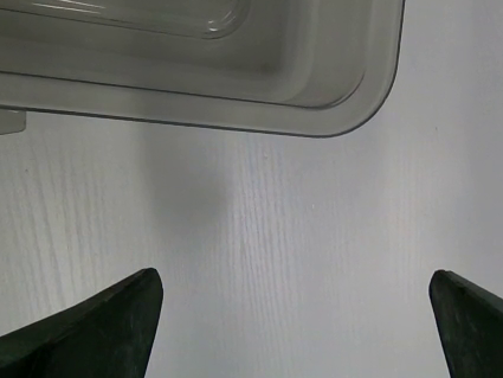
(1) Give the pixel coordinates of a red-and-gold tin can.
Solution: Not in frame.
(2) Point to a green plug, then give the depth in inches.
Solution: Not in view.
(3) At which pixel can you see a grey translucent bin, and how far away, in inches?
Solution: (386, 64), 9.0 inches
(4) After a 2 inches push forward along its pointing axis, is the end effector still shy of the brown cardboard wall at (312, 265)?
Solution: Can't see any brown cardboard wall.
